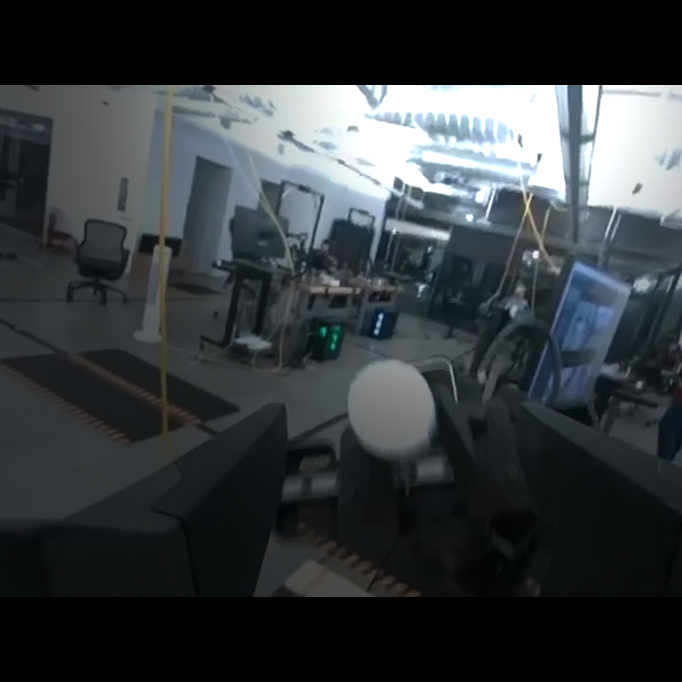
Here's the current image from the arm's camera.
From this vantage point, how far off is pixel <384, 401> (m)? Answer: 0.14 m
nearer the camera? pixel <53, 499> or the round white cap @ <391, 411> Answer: The round white cap @ <391, 411>
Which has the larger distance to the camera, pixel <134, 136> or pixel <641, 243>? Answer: Pixel <134, 136>
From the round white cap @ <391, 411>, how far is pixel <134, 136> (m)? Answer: 6.84 m
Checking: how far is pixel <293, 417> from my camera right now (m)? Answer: 3.63 m
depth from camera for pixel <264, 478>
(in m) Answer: 0.09 m
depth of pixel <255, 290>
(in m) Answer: 4.81 m
